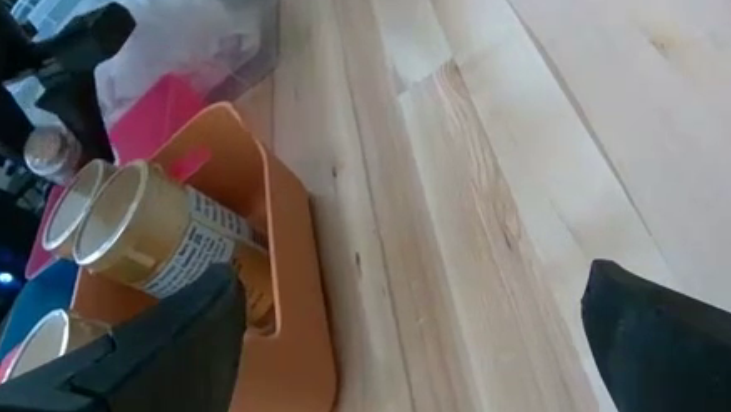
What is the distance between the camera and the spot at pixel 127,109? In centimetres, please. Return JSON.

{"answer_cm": 50.6}

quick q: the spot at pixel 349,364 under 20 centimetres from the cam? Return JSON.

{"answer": false}

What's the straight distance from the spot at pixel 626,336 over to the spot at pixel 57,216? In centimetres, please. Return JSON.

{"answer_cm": 32.1}

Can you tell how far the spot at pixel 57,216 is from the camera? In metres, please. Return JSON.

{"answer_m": 0.318}

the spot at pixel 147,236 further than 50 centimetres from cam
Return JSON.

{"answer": false}

